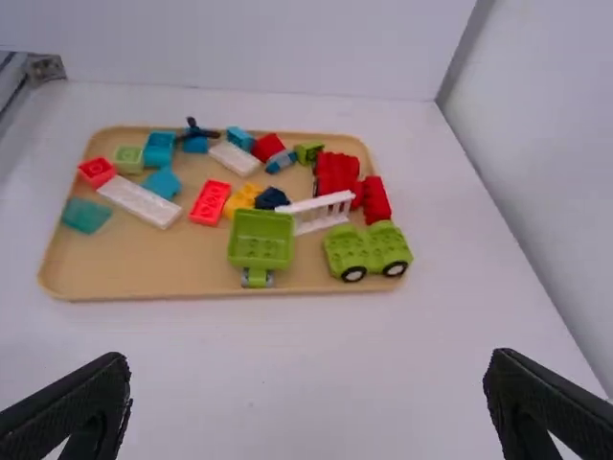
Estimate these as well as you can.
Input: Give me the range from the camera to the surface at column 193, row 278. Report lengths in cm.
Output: 39.0 centimeters
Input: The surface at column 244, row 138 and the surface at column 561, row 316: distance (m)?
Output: 0.458 meters
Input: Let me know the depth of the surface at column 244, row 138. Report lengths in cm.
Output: 50.4 centimeters
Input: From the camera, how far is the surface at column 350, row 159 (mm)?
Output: 508 millimeters
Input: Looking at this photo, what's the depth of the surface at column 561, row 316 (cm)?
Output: 45.2 centimeters
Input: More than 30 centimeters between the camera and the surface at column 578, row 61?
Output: yes
